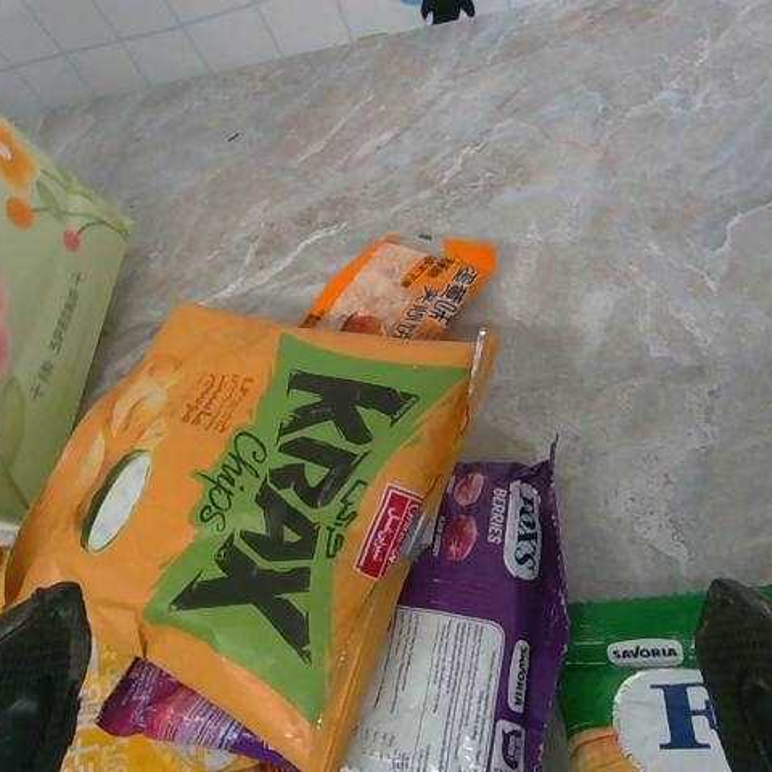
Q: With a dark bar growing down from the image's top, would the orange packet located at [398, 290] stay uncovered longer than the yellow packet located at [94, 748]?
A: No
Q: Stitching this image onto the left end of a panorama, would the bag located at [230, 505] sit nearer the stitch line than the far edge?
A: No
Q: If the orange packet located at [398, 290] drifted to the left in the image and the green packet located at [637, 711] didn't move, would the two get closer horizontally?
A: No
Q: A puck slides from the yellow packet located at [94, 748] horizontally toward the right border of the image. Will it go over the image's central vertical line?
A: Yes
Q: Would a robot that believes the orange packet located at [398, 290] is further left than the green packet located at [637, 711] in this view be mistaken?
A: No
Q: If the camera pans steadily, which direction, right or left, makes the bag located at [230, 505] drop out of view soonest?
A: Right
